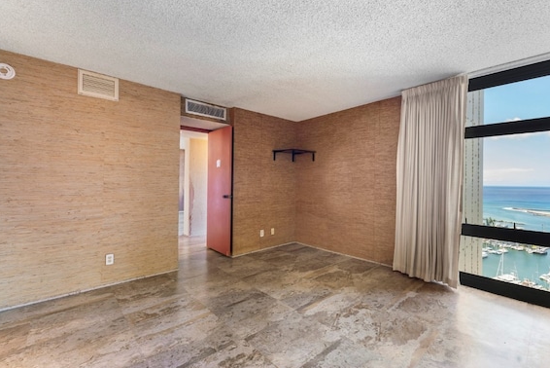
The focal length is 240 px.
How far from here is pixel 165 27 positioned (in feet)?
6.84

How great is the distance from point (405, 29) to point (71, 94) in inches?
143

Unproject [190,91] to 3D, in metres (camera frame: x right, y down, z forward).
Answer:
(-1.23, -1.38, 3.57)

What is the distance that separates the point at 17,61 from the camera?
8.62ft

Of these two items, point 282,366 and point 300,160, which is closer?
point 282,366

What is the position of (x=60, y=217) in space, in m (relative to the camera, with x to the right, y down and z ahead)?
(-2.44, 0.38, 2.87)

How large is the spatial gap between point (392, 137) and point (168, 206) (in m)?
3.58

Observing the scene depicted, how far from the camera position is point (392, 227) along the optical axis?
366 cm

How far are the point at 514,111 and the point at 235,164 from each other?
12.9 ft

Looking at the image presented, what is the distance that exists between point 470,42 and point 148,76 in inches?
141

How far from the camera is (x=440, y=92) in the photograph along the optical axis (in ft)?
9.84

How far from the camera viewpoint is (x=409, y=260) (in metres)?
3.30

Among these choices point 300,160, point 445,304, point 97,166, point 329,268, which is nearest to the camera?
point 445,304

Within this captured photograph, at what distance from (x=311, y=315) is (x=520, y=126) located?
10.4 feet

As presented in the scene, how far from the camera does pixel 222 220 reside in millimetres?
4544

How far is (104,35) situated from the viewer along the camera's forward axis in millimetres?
2240

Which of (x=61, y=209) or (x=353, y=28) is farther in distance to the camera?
(x=61, y=209)

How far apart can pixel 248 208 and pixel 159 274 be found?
1720 millimetres

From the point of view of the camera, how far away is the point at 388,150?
146 inches

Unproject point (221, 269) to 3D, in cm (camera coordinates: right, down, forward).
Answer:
(-81, 130, 373)

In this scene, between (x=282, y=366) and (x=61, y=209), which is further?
(x=61, y=209)

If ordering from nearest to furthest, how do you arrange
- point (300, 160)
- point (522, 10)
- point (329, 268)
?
point (522, 10), point (329, 268), point (300, 160)

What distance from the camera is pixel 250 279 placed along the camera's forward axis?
3.31 m
